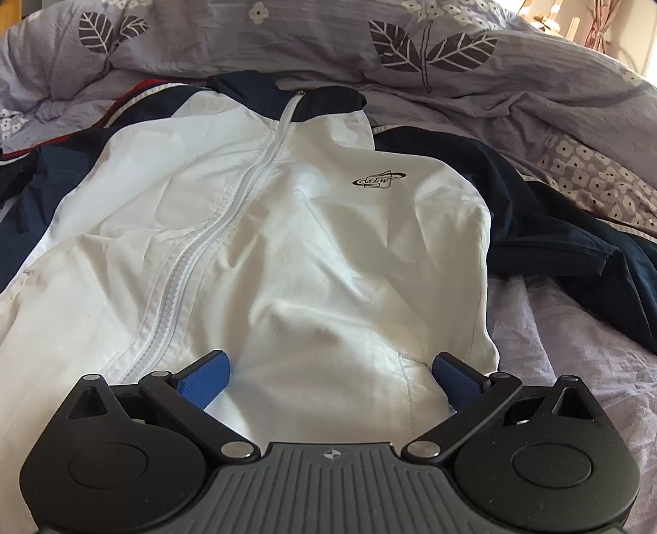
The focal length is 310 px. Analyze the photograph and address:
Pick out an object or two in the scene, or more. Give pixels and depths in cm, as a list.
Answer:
- jacket (258, 226): 18.7 cm
- bed (580, 337): 14.8 cm

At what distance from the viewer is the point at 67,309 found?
131 millimetres

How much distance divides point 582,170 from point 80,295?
493mm

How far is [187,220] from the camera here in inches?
8.40

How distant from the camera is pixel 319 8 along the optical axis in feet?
1.060

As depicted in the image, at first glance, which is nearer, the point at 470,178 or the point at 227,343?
the point at 227,343

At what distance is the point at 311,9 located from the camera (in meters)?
0.325

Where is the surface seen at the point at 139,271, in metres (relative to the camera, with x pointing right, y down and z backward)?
(-0.111, 0.002, -0.162)

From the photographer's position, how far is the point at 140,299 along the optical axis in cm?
15.3

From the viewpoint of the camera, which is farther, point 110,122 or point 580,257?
point 110,122

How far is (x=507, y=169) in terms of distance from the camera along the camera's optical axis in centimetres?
27.0

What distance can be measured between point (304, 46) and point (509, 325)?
0.428 metres

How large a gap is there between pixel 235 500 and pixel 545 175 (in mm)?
419

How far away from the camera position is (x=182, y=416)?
2.56 inches

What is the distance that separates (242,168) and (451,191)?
182mm

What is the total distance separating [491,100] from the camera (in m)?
0.340

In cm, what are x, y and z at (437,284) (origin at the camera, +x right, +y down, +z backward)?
(5.8, 0.9, -16.2)

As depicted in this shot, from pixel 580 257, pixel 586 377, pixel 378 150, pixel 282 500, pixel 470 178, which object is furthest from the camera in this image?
pixel 378 150
